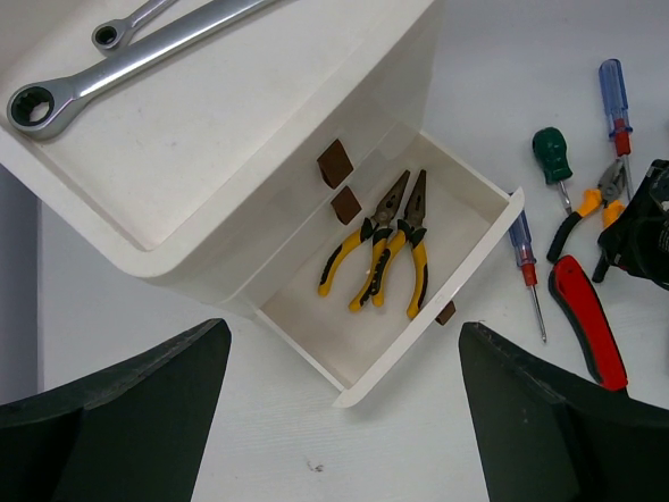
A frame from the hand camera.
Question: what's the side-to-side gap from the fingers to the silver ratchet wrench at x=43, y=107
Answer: To line the gripper up with the silver ratchet wrench at x=43, y=107, it needs to move 188 mm left.

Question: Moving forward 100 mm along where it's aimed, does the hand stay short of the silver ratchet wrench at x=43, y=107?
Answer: yes

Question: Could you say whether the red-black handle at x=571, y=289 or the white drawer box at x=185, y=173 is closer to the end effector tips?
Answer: Comparing the red-black handle at x=571, y=289 with the white drawer box at x=185, y=173, the fingertips are nearer to the white drawer box.

